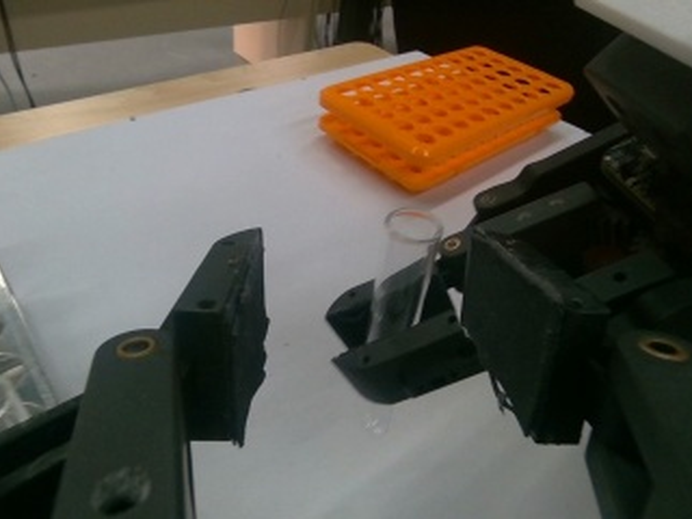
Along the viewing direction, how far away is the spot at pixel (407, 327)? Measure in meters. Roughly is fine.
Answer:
About 0.14 meters.
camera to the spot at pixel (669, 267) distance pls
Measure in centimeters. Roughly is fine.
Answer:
About 12 centimeters.
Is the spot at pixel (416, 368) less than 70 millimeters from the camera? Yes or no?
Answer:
No.
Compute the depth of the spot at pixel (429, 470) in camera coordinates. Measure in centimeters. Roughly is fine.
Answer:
About 23 centimeters.
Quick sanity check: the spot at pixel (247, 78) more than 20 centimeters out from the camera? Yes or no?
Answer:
Yes.
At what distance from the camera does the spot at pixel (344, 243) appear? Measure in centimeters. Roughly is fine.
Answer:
About 34 centimeters.
